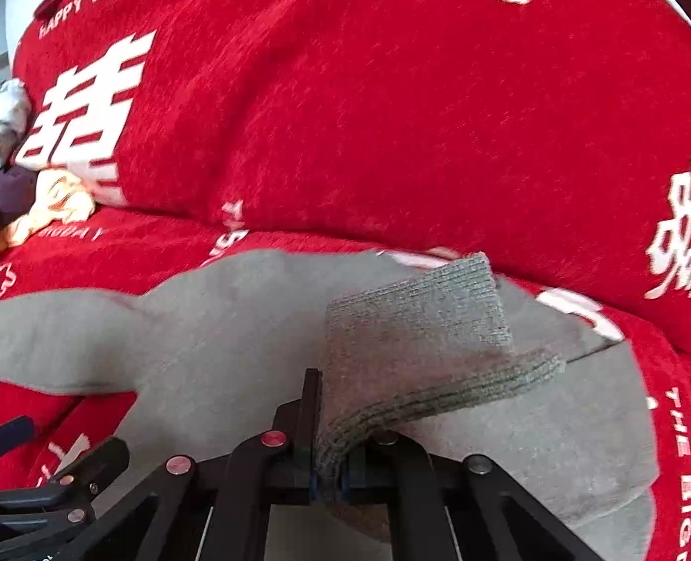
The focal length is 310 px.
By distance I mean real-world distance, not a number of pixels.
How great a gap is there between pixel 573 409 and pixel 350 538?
19.2cm

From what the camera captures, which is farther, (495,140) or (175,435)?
(495,140)

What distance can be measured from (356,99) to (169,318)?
0.825 ft

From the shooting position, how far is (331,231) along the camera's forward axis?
0.334m

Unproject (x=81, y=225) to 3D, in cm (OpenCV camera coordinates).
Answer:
(-41.6, -9.8, 35.0)

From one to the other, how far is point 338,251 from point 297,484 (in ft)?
0.890

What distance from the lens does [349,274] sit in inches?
11.30

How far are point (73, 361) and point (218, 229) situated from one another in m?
0.252

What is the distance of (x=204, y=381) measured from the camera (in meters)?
0.180

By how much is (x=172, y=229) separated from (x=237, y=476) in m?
0.399

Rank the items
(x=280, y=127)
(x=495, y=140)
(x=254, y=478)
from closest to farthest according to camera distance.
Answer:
1. (x=254, y=478)
2. (x=495, y=140)
3. (x=280, y=127)

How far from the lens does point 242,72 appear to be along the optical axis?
0.249 meters

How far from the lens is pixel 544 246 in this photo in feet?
0.881

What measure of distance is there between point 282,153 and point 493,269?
0.836ft

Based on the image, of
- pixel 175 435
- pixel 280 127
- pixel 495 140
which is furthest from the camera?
pixel 280 127

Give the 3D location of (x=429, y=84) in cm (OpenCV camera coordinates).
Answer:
(7.5, -17.1, 22.1)

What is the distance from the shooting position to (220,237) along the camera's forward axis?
1.231ft

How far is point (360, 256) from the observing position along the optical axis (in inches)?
12.23

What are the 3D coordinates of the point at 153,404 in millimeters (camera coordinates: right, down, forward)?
(-122, 79, 158)

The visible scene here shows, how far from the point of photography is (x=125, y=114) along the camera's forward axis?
0.286 m

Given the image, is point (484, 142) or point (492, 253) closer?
point (484, 142)

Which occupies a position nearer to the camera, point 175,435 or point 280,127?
point 175,435

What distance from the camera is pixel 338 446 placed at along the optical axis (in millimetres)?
73
